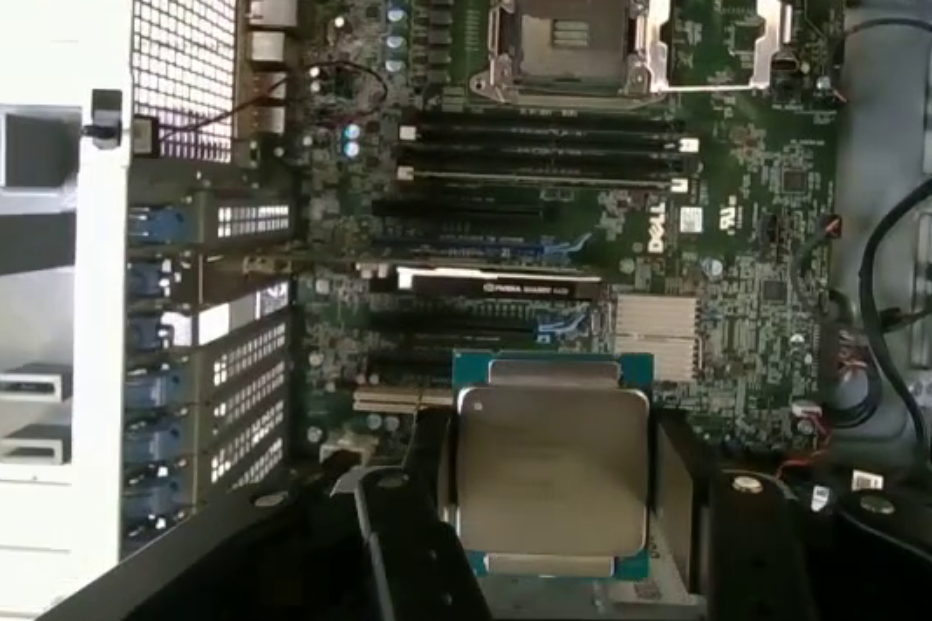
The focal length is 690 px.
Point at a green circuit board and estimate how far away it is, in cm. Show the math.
Position in the image: (430, 171)
Endpoints: (301, 158), (833, 165)
Size in the image = sqrt((833 - 301)**2 + (165 - 158)**2) = 532 px
Actual size ~ 28.3 cm
Distance = focal length * actual size / size in the image = 690 * 28.3 / 532 = 36.7 cm
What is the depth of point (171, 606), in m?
0.082
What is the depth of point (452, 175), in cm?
35.8
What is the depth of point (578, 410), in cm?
15.4
